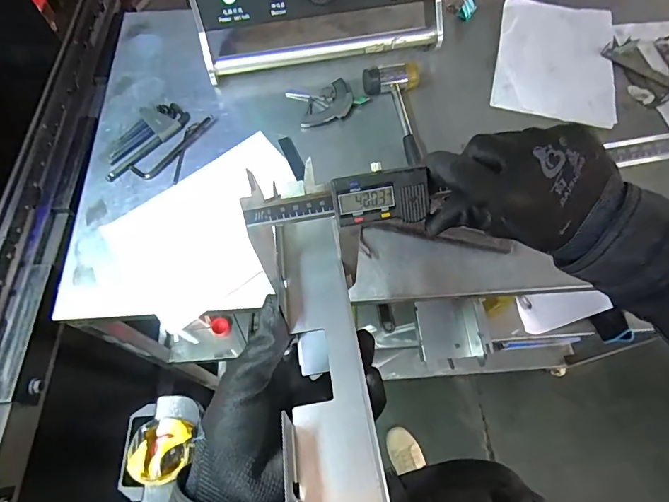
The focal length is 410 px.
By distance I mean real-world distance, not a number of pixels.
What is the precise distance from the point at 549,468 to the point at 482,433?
23.7cm

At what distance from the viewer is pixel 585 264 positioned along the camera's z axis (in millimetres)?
290

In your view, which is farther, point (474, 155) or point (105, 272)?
point (105, 272)

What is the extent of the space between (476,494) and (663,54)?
88.1cm

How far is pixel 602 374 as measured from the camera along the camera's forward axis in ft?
4.317

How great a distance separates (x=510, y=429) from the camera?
1.423m

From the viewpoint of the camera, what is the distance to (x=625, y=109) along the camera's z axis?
0.725 m

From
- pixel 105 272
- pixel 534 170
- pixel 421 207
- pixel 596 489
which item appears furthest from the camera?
pixel 596 489

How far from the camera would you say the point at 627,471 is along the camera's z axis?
4.247ft

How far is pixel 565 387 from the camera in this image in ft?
4.578

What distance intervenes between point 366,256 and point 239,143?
304 millimetres

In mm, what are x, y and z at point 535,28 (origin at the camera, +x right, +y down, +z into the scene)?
(399, -441, 807)

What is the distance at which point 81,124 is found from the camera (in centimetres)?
75.5

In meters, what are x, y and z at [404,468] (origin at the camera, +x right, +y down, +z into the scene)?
(0.225, 0.701, 1.312)

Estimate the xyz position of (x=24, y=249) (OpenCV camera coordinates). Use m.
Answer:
(-0.484, -0.003, 0.635)

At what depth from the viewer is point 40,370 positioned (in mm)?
605

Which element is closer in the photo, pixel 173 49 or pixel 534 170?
pixel 534 170

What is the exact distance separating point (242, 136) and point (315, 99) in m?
0.147

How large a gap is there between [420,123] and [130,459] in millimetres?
701

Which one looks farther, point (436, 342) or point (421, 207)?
point (436, 342)

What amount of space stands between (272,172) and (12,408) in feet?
1.626

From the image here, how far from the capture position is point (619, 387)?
1.282 metres

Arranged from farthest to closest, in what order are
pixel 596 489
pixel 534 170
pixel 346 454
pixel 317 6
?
pixel 596 489
pixel 317 6
pixel 534 170
pixel 346 454
